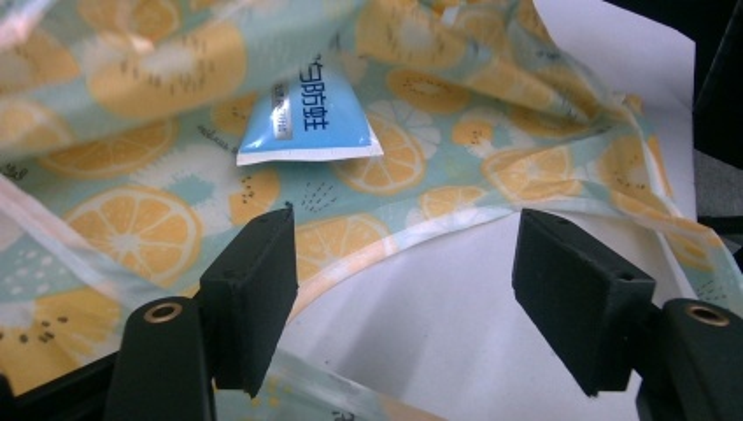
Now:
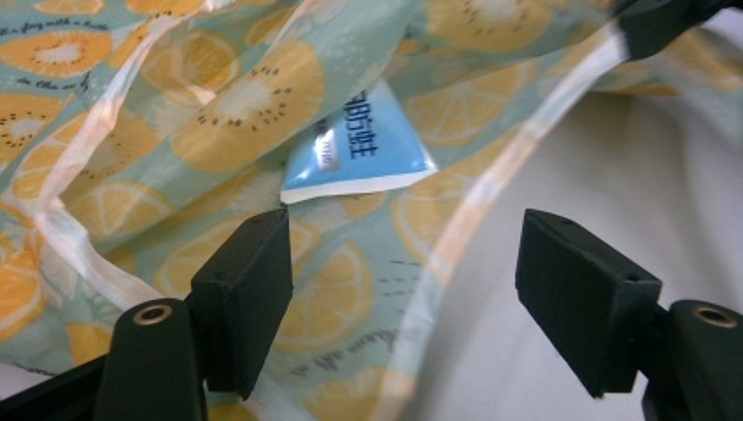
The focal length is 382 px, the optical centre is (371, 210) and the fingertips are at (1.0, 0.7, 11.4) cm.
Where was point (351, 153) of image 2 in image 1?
[305, 126]
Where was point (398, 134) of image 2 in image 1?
[348, 112]
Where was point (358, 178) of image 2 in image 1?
[310, 147]
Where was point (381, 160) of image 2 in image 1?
[331, 134]
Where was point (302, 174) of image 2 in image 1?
[258, 140]
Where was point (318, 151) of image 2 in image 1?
[274, 121]
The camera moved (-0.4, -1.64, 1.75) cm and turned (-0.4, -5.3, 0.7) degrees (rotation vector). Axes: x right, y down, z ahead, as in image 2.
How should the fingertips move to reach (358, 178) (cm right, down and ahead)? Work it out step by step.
Same point in image 1: (310, 147)
Lens distortion: small
With the camera's turn undone = (310, 147) rotated by (0.4, 5.3, -0.7) degrees = (345, 145)
Parallax in y = 145 - 178 = -33 px
Pixels from centre = 145 - 210 = -65 px
Depth = (focal length * move down - pixels from centre * move ahead) / parallax = (382 * (-1.64) - (-65) * 1.75) / (-33) = (-626.48 - (-113.75)) / (-33) = -512.73 / (-33) = 15.5 cm
Right of the camera = (x - centre x) * depth / focal length = (358 - 371) * 15.5 / 382 = -0.5 cm
Down from the camera = (y - centre y) * depth / focal length = (178 - 210) * 15.5 / 382 = -1.3 cm
Offset = (right, down, depth) - fingertips = (-0.5, -1.3, 15.5) - (1.0, 0.7, 11.4) = (-1.5, -2.0, 4.1) cm
Between the fingers? no
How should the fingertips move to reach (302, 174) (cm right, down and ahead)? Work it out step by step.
Same point in image 1: (258, 140)
Lens distortion: small
With the camera's turn undone = (258, 140) rotated by (0.4, 5.3, -0.7) degrees = (295, 140)
Parallax in y = 140 - 174 = -34 px
Pixels from centre = 140 - 210 = -70 px
Depth = (focal length * move down - pixels from centre * move ahead) / parallax = (382 * (-1.64) - (-70) * 1.75) / (-34) = (-626.48 - (-122.5)) / (-34) = -503.98 / (-34) = 14.8 cm
Right of the camera = (x - centre x) * depth / focal length = (302 - 371) * 14.8 / 382 = -2.7 cm
Down from the camera = (y - centre y) * depth / focal length = (174 - 210) * 14.8 / 382 = -1.4 cm
Offset = (right, down, depth) - fingertips = (-2.7, -1.4, 14.8) - (1.0, 0.7, 11.4) = (-3.7, -2.1, 3.4) cm
Between the fingers? no
